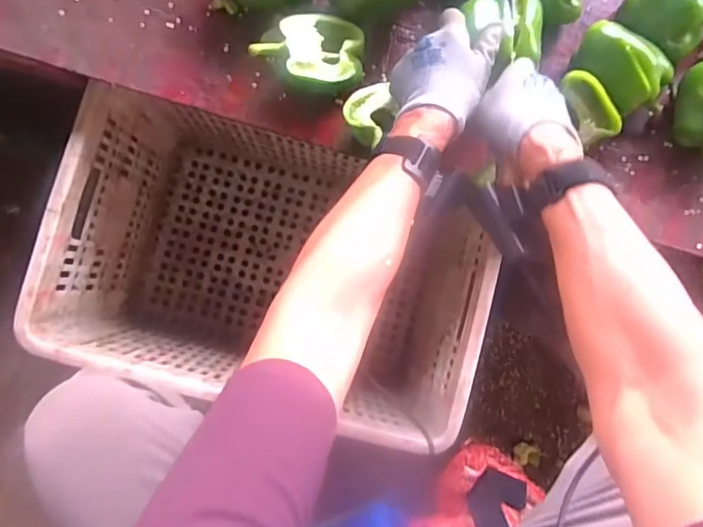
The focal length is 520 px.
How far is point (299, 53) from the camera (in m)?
0.521
